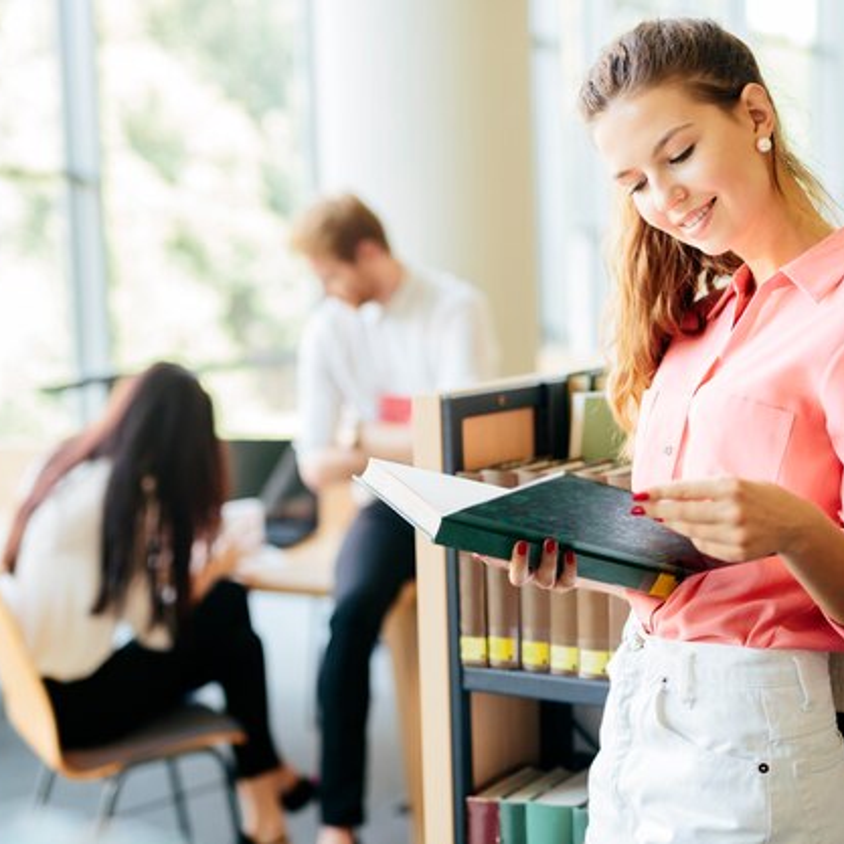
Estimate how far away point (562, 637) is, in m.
2.168
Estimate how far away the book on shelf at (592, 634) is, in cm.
213.1
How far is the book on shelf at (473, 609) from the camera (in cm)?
222.5
